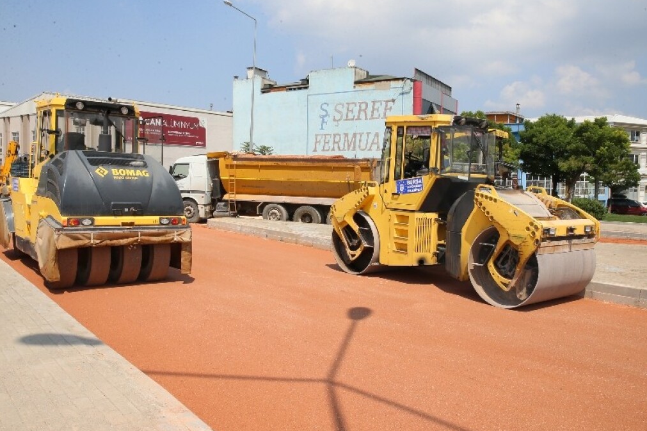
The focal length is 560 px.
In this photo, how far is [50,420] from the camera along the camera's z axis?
3.66m

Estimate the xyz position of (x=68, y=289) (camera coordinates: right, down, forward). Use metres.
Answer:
(-3.71, 1.07, 8.08)

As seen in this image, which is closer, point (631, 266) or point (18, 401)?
point (18, 401)

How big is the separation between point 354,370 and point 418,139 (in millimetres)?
5253

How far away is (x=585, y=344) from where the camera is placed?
6.05 m

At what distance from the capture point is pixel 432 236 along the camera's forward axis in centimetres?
907

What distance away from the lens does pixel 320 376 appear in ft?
16.1

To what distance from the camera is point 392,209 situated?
9531 millimetres

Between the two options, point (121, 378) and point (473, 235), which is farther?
point (473, 235)

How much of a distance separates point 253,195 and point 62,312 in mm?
13828

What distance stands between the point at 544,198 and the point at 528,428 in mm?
4987

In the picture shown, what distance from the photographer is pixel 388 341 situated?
19.8 feet

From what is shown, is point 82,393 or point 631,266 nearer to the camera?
point 82,393

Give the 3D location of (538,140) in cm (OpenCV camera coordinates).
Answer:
(1361, -475, 3613)

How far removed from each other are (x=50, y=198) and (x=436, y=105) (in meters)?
28.9

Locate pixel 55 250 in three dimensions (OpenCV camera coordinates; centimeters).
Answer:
(-361, 46, 747)

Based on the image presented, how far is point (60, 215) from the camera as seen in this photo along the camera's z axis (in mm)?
7513

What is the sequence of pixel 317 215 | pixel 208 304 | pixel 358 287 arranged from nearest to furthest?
pixel 208 304, pixel 358 287, pixel 317 215

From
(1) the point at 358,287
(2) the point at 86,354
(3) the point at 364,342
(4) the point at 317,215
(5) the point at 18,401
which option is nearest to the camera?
(5) the point at 18,401

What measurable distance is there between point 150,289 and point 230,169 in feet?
40.4

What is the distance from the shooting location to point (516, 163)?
38145 millimetres

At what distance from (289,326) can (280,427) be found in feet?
8.25

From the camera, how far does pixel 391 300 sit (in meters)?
8.12
